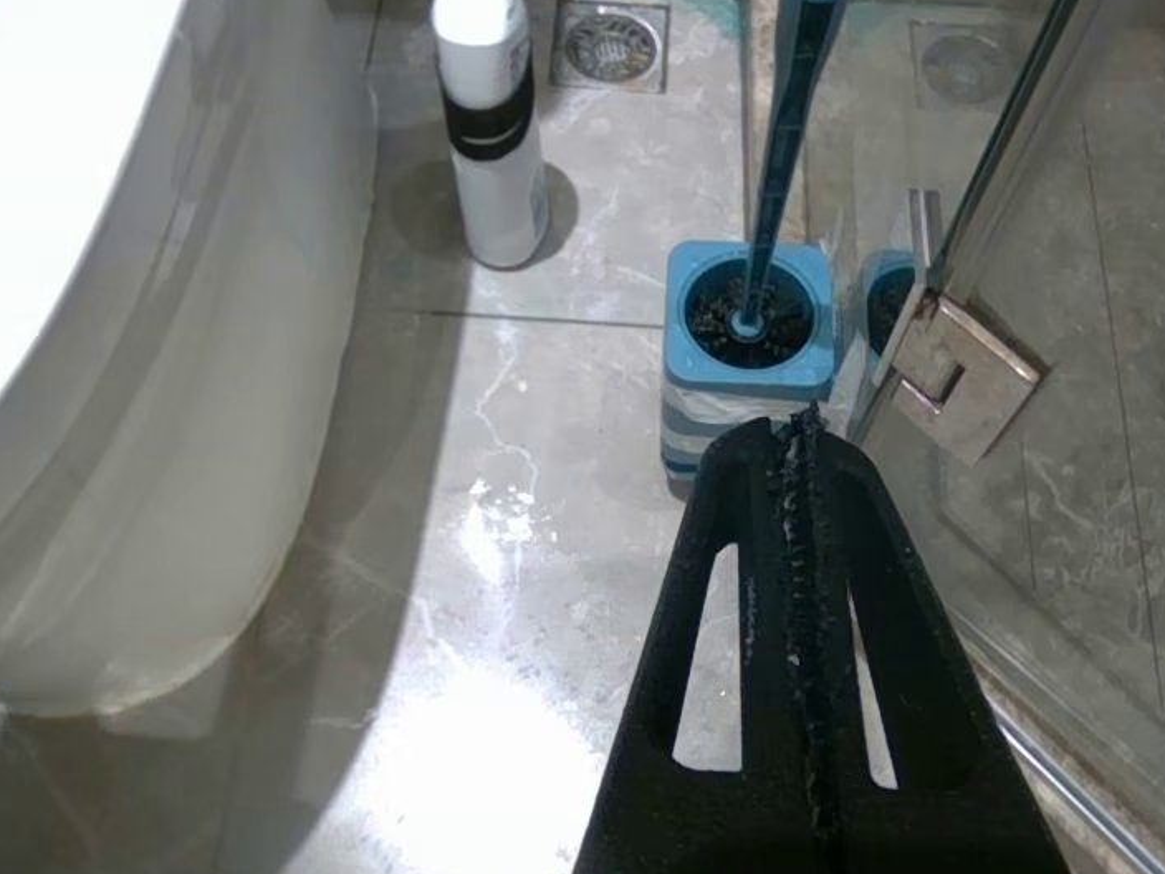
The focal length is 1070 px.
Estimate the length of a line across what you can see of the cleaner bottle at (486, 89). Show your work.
Actual size ≈ 6.1 cm
Opposite edges: (443, 95), (533, 83)
Size in the image = √((533 - 443)² + (95 - 83)²) = 91 px
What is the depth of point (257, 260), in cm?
56.5
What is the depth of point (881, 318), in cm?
53.8
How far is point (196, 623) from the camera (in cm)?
63.5
